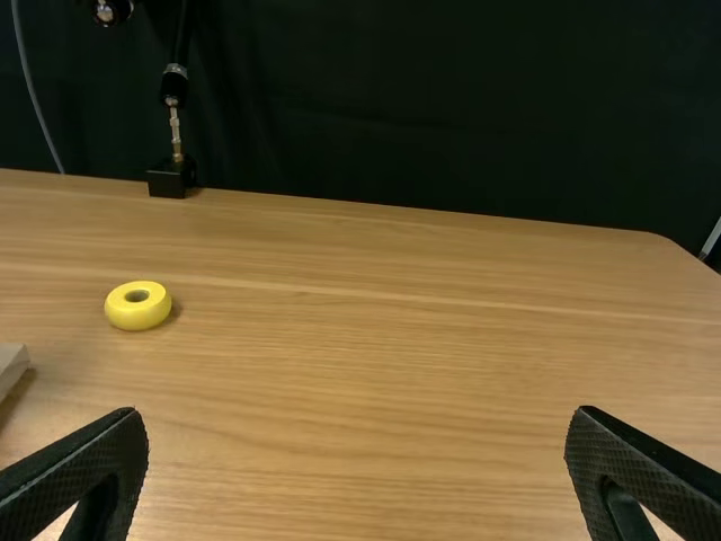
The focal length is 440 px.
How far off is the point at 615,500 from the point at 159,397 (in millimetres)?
278

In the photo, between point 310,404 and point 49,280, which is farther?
point 49,280

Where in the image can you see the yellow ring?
(138, 306)

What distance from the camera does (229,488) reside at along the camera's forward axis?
0.789ft

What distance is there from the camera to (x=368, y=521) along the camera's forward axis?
9.17 inches

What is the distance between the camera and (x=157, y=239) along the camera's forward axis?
1.545 ft

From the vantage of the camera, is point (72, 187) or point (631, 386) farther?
point (72, 187)

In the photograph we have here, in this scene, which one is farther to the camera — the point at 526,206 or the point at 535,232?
the point at 526,206

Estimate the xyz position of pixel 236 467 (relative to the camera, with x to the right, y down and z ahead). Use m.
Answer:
(-0.068, 0.113, 0.252)

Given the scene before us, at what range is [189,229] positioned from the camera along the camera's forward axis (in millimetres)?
499

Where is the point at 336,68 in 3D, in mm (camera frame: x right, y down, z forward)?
(-25, -296, 631)

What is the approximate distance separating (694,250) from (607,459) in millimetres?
877

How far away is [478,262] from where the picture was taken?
0.50 m

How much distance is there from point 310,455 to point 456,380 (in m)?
0.13

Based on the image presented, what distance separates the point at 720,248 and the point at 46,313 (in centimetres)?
96.3

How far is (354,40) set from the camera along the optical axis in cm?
61.2

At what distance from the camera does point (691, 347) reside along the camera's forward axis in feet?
1.31

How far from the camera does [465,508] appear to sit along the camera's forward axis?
245 mm
